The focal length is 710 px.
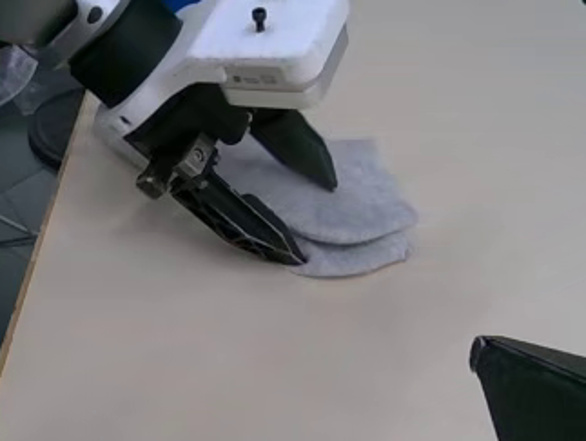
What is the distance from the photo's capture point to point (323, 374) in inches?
10.97

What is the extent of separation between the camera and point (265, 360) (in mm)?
281

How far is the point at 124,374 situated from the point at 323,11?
0.15 meters

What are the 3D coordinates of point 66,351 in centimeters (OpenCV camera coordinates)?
(-9.1, 5.2, 27.3)

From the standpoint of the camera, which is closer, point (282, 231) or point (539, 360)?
point (539, 360)

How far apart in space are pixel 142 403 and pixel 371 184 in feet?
0.59

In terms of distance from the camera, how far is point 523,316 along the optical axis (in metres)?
0.32

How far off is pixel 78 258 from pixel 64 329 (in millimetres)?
44

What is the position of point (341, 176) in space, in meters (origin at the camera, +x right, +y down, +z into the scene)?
(0.024, -0.022, 0.381)

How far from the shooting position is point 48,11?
0.873ft

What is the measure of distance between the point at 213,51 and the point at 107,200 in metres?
0.12

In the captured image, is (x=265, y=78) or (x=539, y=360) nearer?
(x=539, y=360)

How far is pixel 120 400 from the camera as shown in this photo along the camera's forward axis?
256 mm

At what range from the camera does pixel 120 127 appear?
291 mm

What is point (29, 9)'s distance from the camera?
263 millimetres

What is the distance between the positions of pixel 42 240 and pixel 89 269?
0.105 ft

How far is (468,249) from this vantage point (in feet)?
1.16

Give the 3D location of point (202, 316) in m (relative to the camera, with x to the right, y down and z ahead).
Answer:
(-0.039, 0.041, 0.297)

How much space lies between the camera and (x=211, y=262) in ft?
1.06

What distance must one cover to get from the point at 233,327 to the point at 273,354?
0.070 feet
